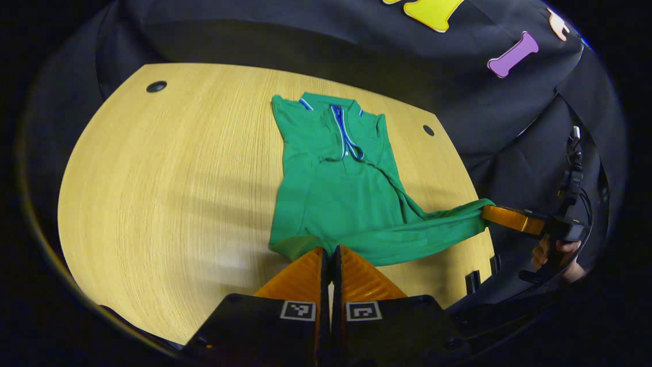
Between the surface at (387, 294) and the surface at (303, 143), the one that lies farther from the camera is the surface at (303, 143).
The distance from the camera to the surface at (287, 175) is 10.4 inches.
The surface at (291, 140) is at a depth of 11.4 inches.
Measured from the camera, the surface at (302, 181) is 10.5 inches away.
